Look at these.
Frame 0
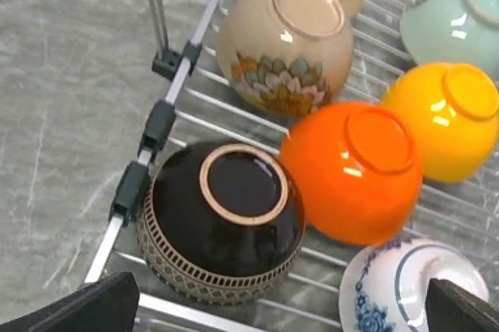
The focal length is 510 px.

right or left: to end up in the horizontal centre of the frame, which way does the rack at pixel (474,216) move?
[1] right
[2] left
2
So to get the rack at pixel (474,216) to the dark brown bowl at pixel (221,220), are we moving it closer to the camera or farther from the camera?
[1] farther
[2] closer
2
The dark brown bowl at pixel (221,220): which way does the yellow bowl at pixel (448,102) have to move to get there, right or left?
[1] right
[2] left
2
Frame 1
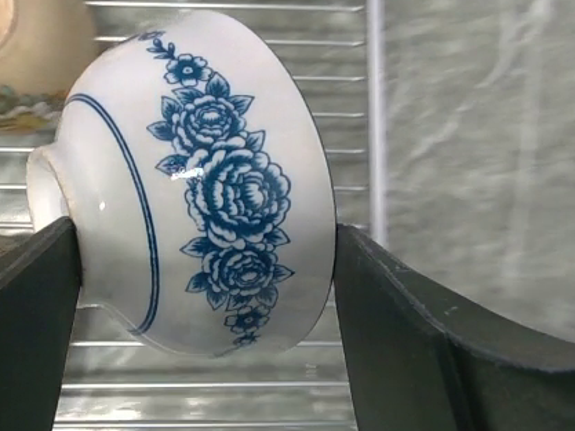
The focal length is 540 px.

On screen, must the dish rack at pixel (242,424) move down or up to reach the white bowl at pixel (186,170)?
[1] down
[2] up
2
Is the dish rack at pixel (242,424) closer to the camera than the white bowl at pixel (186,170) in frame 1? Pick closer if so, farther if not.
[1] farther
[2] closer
1
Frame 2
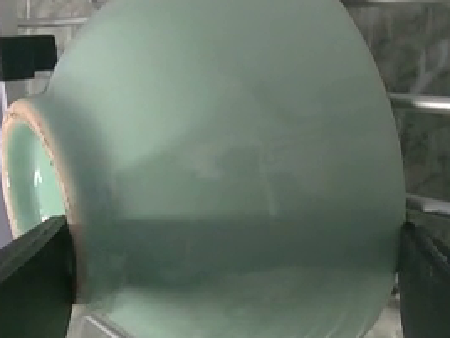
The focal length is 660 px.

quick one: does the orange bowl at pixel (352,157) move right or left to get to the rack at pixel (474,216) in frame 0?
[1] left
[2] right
2
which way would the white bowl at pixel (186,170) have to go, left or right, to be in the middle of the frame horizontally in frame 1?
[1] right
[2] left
1
